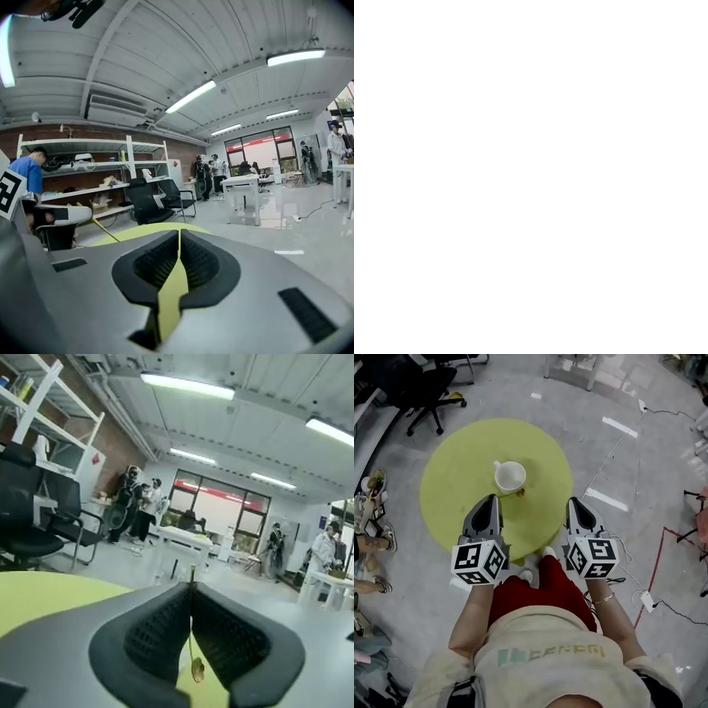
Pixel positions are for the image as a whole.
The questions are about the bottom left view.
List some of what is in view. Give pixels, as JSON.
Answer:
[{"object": "tiny golden blob", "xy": [199, 671]}]

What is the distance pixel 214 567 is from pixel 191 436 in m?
3.336

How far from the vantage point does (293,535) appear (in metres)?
4.627

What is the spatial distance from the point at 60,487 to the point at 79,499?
0.404 m

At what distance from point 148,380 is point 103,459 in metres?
1.478

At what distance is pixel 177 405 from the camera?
9.294 ft

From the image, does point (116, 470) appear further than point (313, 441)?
Yes

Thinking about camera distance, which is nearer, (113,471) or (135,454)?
(113,471)

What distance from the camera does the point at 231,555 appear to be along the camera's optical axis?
5128mm

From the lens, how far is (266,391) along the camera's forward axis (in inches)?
70.00

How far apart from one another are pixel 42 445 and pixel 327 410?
3716mm

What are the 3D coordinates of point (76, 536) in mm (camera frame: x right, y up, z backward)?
(-1058, -88, -1755)

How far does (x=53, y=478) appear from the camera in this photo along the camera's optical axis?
2.352 metres

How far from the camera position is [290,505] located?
465.4 cm

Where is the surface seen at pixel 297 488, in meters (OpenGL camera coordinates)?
(3.406, 1.105, -4.230)

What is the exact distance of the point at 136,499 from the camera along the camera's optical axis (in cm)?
366.1

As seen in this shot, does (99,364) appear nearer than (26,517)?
No

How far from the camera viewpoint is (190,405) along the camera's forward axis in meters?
2.723
